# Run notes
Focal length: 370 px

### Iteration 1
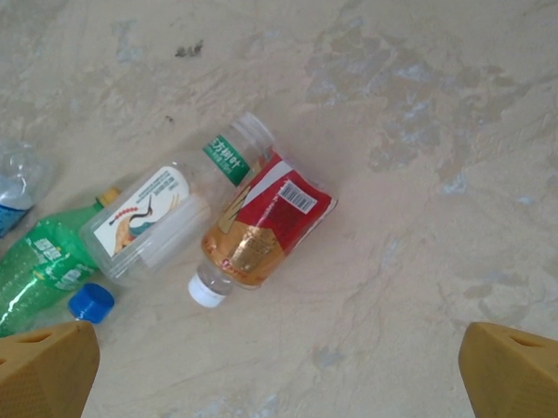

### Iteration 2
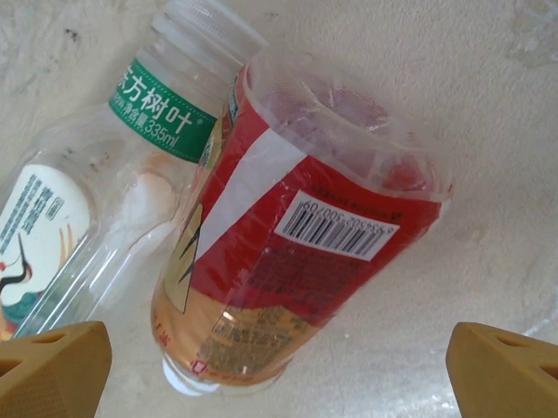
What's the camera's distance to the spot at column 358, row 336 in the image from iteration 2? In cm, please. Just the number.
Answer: 14.6
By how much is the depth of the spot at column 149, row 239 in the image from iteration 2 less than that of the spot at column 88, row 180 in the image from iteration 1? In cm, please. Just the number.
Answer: 23.2
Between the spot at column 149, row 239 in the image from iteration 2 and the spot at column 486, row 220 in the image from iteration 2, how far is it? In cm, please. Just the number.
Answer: 11.6
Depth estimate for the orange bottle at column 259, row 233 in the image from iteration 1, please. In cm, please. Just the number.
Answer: 24.4
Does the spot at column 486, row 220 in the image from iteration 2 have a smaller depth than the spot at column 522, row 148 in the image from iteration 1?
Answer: yep
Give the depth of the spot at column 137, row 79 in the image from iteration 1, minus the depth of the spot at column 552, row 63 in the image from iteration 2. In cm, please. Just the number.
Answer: 26.2
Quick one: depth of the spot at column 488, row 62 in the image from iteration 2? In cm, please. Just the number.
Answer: 11.7
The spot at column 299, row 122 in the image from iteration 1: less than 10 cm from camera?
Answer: nope
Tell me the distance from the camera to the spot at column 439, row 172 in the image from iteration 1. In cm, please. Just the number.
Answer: 28.0
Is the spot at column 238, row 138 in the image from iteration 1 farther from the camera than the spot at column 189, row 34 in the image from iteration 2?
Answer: yep
